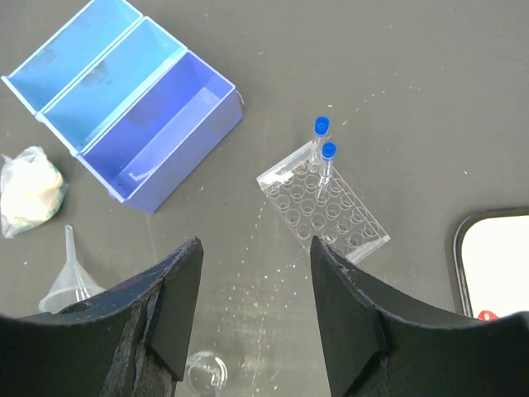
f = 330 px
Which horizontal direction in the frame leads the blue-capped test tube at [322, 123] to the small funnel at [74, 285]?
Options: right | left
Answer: left
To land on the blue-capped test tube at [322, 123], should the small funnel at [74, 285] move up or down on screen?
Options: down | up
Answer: up
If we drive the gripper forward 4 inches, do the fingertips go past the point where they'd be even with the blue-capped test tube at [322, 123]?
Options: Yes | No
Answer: No
